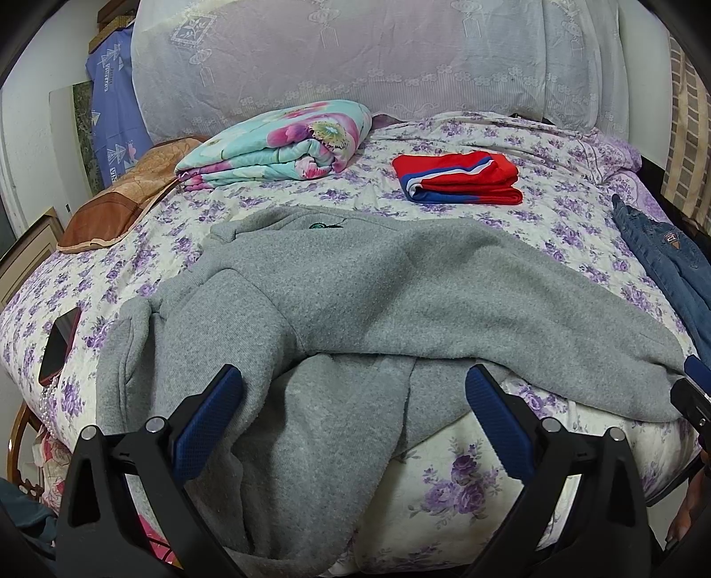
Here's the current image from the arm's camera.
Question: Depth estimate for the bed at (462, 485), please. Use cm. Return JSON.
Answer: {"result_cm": 13.5}

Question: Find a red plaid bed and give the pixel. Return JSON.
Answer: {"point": null}

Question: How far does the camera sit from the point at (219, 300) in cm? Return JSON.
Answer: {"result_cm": 15.9}

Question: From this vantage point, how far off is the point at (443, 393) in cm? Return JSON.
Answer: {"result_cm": 18.0}

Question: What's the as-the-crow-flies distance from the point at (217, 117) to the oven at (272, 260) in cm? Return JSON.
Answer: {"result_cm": null}

